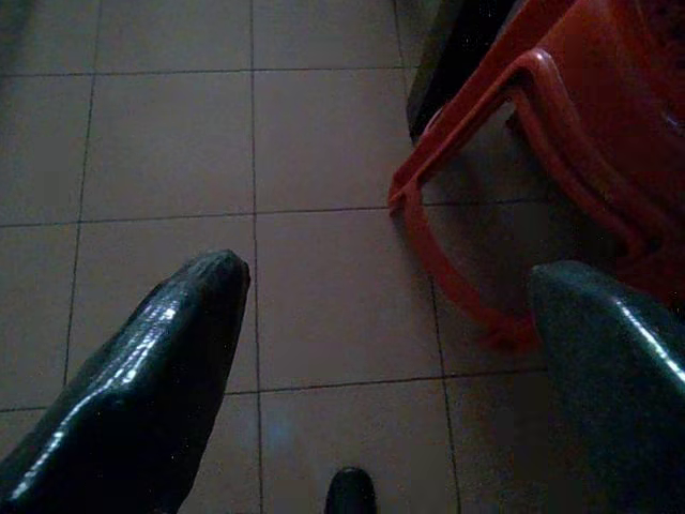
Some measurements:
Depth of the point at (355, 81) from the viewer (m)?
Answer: 0.881 m
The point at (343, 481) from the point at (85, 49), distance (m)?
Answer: 0.921 m
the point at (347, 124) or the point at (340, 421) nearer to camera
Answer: the point at (340, 421)
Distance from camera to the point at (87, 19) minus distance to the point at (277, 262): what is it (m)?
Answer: 0.132 m
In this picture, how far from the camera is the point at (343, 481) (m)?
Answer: 0.626 m
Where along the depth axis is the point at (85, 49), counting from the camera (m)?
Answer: 0.862 m
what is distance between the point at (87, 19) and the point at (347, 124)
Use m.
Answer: 0.570 m
